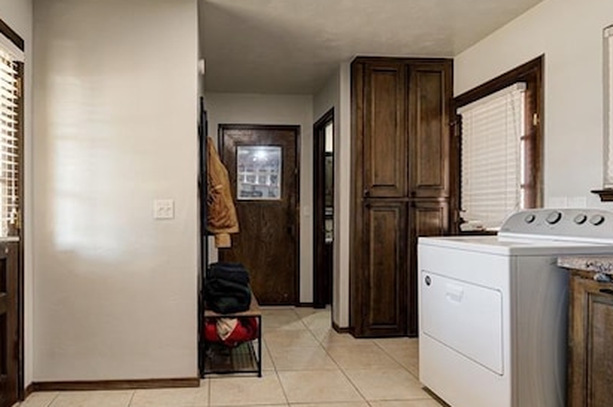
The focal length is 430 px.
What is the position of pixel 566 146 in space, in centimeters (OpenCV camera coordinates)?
(151, -33, 276)

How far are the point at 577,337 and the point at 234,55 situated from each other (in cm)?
309

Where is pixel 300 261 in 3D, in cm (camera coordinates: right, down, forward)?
(-9, 69, 503)

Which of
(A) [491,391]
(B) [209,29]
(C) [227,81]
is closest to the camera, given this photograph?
(A) [491,391]

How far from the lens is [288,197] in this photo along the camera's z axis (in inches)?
199

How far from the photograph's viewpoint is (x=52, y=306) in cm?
242

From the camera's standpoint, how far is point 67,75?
8.05 ft

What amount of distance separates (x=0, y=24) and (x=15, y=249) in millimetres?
1191

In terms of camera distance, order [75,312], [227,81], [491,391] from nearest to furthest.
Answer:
[491,391]
[75,312]
[227,81]

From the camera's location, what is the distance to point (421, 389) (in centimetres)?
270

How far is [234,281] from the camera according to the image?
294 cm

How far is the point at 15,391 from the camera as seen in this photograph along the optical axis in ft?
7.28

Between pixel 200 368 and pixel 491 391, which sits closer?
pixel 491 391

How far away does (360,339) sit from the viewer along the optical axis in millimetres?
3732

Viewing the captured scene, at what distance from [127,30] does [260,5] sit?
2.78ft

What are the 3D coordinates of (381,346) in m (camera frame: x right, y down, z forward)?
(0.59, 1.17, 3.57)

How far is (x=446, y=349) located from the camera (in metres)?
2.41

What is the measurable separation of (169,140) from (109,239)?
0.71 metres

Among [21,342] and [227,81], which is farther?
[227,81]

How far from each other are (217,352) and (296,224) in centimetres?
210

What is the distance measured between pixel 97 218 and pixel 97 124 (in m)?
0.57

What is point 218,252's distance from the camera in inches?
192

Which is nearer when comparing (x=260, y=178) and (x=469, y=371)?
(x=469, y=371)
